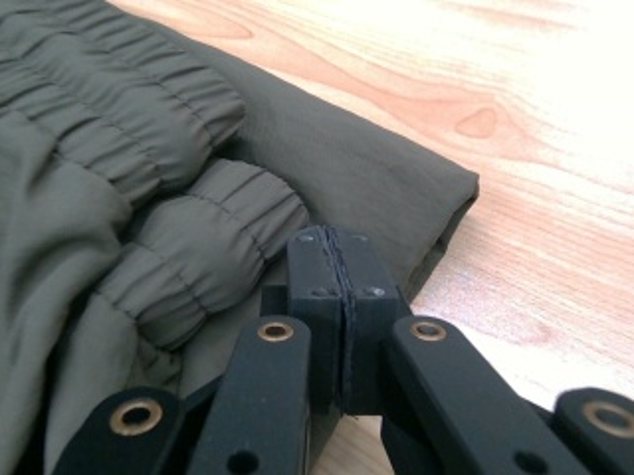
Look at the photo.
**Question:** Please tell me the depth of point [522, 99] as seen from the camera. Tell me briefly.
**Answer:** Looks like 15.1 centimetres.

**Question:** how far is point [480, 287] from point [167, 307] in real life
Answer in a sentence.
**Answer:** My estimate is 8.5 centimetres.

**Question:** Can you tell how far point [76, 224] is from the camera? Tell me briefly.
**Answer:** Maybe 10.4 centimetres.

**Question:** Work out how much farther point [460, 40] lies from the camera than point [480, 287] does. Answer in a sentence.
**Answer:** I'd say 4.3 centimetres.

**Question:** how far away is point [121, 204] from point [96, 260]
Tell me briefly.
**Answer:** About 1.9 centimetres, straight-line.

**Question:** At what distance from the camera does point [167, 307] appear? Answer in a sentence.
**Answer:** I'd say 9.8 centimetres.

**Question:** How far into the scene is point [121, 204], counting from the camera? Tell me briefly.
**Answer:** 11.5 centimetres, roughly.

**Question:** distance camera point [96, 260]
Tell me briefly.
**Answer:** Roughly 10.2 centimetres from the viewpoint.

